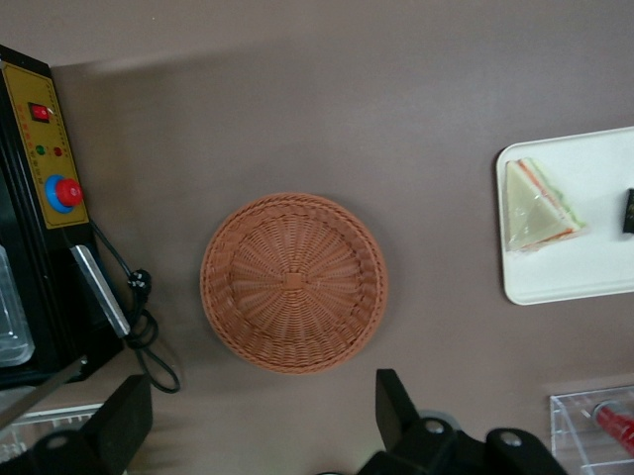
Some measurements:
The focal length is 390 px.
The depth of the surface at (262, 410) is 69.6 centimetres.
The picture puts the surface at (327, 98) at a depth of 60.9 centimetres.
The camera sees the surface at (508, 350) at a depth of 66.1 centimetres.
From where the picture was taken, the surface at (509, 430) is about 10.1 centimetres away.
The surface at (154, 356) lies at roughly 67.6 centimetres from the camera.
